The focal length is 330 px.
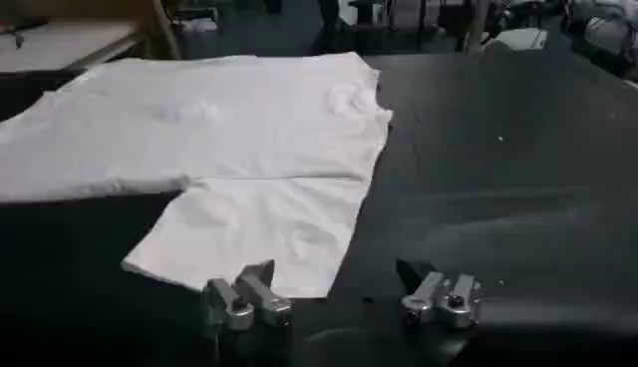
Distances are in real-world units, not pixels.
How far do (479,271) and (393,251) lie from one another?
0.072m

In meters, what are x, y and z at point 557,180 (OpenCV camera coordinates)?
(0.264, -0.009, 0.359)

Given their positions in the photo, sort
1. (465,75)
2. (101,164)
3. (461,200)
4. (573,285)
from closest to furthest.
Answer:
(573,285)
(461,200)
(101,164)
(465,75)

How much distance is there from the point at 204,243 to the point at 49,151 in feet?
1.117

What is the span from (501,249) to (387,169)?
0.152 meters

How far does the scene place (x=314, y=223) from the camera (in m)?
0.307

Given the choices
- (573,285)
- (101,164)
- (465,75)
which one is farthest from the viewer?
(465,75)

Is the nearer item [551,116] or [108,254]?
[108,254]

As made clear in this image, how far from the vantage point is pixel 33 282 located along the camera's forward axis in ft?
0.917

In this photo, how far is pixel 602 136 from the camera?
1.401ft

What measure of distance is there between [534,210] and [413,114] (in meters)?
0.237

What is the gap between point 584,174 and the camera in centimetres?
36.4

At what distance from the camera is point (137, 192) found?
0.371m

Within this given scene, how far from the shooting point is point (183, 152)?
0.432m

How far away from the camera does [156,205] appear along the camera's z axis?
352 millimetres

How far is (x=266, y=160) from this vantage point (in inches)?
15.94

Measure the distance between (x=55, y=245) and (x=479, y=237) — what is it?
15.99 inches

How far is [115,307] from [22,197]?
235mm

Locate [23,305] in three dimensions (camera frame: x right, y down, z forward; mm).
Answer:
(-242, 96, 261)

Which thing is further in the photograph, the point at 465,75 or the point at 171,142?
the point at 465,75

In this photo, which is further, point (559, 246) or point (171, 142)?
point (171, 142)

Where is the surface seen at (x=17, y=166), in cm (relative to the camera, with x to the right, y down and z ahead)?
(-40.7, -2.9, 42.9)

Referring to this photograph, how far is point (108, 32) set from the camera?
1151 millimetres
